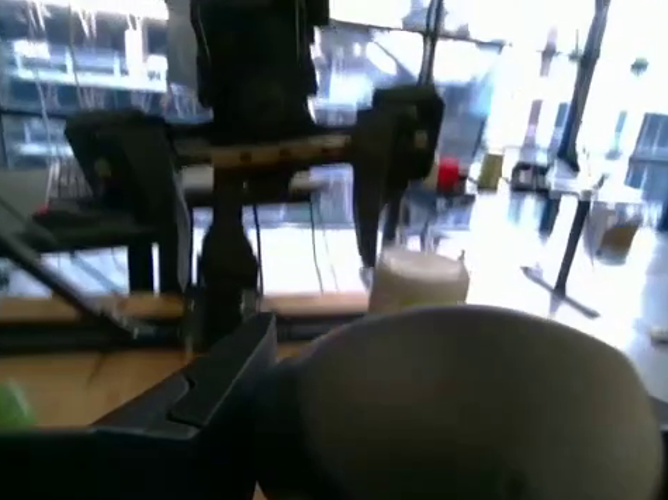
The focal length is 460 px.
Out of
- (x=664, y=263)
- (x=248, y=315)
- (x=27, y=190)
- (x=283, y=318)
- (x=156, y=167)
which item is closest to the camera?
(x=156, y=167)

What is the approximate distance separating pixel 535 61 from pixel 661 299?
6.912 ft

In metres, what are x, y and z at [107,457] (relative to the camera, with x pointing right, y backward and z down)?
(-0.019, -0.037, 0.017)

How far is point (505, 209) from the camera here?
158.63 inches

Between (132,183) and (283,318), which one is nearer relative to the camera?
(132,183)

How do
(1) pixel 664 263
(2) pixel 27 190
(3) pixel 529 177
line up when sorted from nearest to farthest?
1. (2) pixel 27 190
2. (3) pixel 529 177
3. (1) pixel 664 263

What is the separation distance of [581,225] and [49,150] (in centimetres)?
364.6

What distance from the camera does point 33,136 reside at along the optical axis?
3.034m

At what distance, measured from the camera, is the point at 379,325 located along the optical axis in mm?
66

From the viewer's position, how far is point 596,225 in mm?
3791

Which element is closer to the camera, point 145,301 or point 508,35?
point 145,301

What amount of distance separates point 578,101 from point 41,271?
4.386m

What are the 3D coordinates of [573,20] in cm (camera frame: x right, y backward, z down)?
(195.9, -369.3, -188.5)

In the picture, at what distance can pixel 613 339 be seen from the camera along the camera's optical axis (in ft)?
8.347

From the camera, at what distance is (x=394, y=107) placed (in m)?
0.218

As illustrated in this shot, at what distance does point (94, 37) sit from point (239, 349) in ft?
11.436

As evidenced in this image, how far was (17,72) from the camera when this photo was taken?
287.8 cm

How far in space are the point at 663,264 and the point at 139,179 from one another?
4.745m

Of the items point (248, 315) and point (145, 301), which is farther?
point (145, 301)

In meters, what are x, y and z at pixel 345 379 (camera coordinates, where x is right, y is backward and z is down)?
(0.002, -0.061, 0.017)

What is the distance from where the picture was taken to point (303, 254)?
3261 mm

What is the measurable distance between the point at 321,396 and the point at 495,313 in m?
0.027

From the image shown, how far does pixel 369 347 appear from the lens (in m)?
0.063
